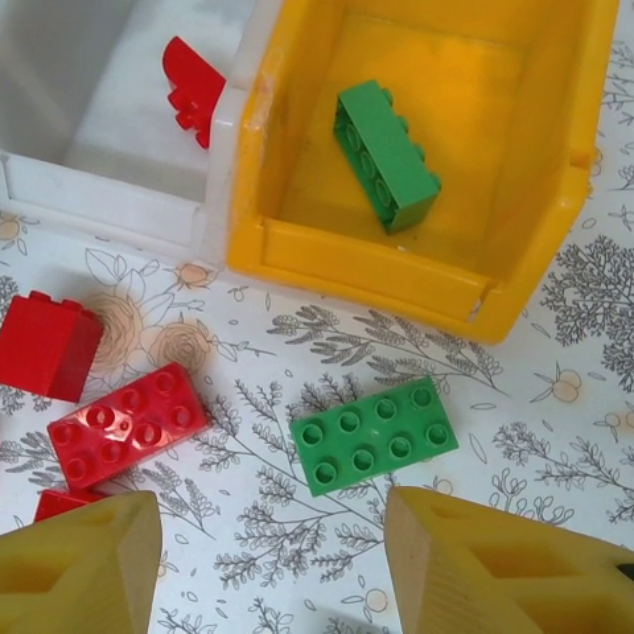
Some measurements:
<question>Holding the gripper still, which way must the green lego at (373, 435) be shifted, right or left as the camera sees it, to end up at the gripper?</question>
<answer>Left.</answer>
<question>To keep a napkin apart from the white container at (91, 185), which side of the photo, right or left, should it be placed on?</question>
<answer>Right.</answer>
<question>Measuring x from the photo's centre, increasing to the left, is the white container at (91, 185)'s horizontal error negative or positive?</question>
<answer>Positive.</answer>
